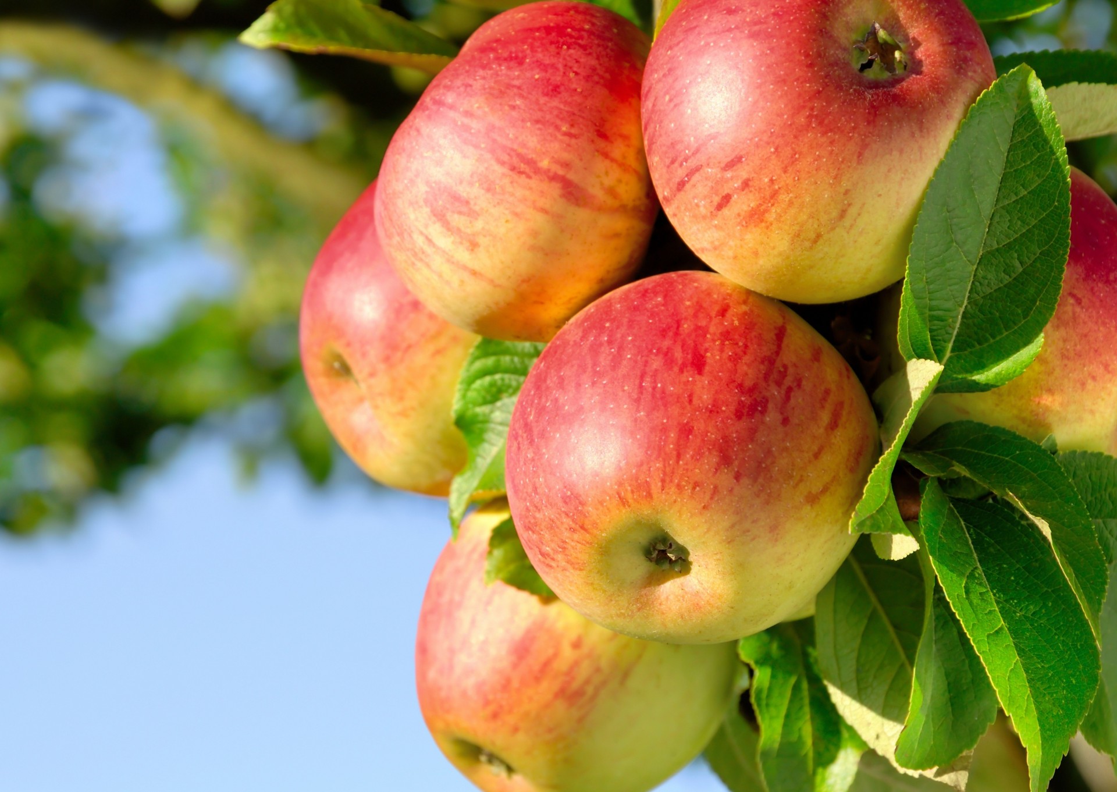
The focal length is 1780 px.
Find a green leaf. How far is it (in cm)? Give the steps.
Location: (990, 240)
Edge pixels: (956, 390), (1028, 68)
Size in the image = √((1028 - 956)² + (390 - 68)²) = 330 px
Actual size ≈ 6.5 cm
Distance = focal length × actual size / size in the image = 1780 × 6.5 / 330 = 35.1 cm
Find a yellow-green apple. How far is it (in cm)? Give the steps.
Location: (687, 459)
Edge pixels: (597, 620), (778, 305)
Size in the image = √((778 - 597)² + (620 - 305)²) = 363 px
Actual size ≈ 7.3 cm
Distance = focal length × actual size / size in the image = 1780 × 7.3 / 363 = 35.8 cm
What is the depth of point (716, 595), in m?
0.358
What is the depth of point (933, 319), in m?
0.354
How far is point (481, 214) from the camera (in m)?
0.377
